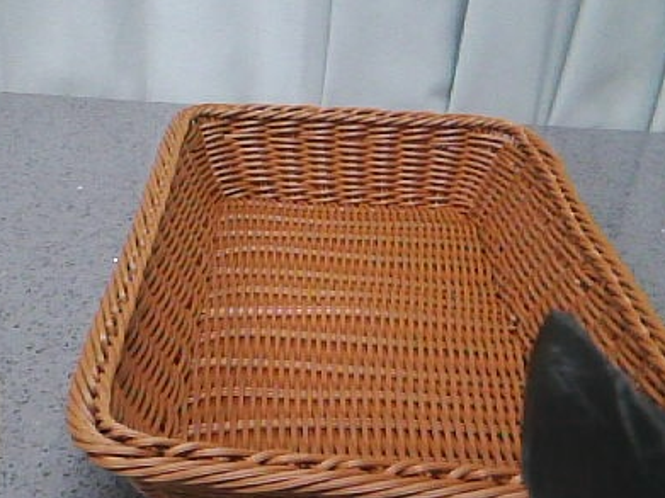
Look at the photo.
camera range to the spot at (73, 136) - 0.653 meters
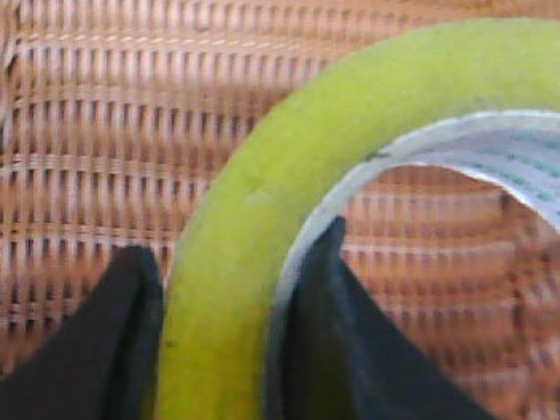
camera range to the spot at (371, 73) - 0.114 meters
